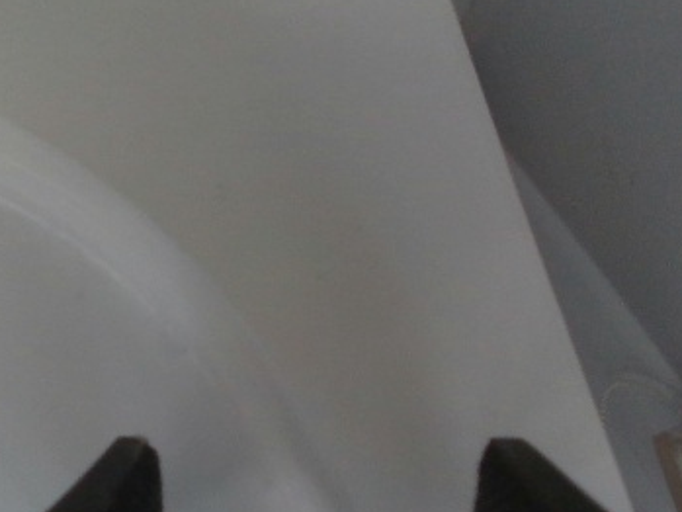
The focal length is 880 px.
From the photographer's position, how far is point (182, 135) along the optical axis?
13.8 cm

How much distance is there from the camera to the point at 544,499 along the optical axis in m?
0.099

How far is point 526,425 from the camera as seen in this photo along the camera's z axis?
0.138 m

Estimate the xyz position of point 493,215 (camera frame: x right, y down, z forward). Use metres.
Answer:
(0.024, -0.006, 0.140)

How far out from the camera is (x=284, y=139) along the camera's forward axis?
138 millimetres

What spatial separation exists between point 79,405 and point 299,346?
1.44 inches

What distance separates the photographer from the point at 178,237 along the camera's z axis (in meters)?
0.137

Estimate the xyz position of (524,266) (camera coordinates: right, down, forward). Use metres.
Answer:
(0.028, 0.002, 0.140)

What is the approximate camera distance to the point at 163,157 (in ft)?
0.451

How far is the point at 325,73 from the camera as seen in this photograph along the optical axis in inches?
5.45

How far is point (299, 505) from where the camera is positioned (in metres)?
0.134

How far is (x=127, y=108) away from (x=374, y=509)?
7.3 centimetres

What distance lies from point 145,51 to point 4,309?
1.84 inches

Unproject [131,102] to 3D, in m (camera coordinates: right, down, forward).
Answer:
(-0.033, -0.024, 0.138)

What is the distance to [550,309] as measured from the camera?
0.140 m

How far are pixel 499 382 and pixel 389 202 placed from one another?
0.105 feet

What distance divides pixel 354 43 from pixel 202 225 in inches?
1.45

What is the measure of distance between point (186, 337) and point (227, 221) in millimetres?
20
